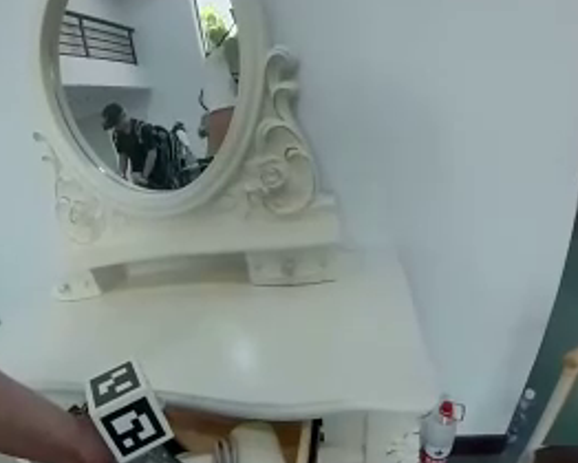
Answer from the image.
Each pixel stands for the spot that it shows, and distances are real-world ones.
<question>Please give distance of the spot at pixel (437,159) from the spot at pixel (135,117).</question>
<answer>0.662 m</answer>
<question>Which is at a greater distance from the camera, the spot at pixel (437,159) or the spot at pixel (78,448)?</question>
<answer>the spot at pixel (437,159)</answer>
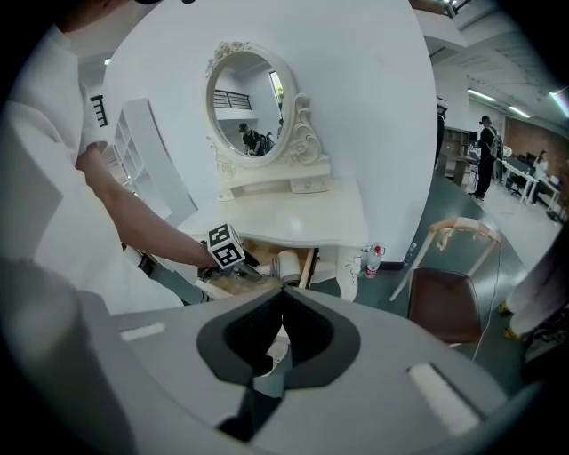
<question>Please give distance of the spot at pixel (301,221) from the spot at pixel (304,177).</question>
<answer>0.219 m</answer>
<question>Which is at a greater distance from the camera, the spot at pixel (180,207) or the spot at pixel (304,177)?</question>
<answer>the spot at pixel (180,207)</answer>
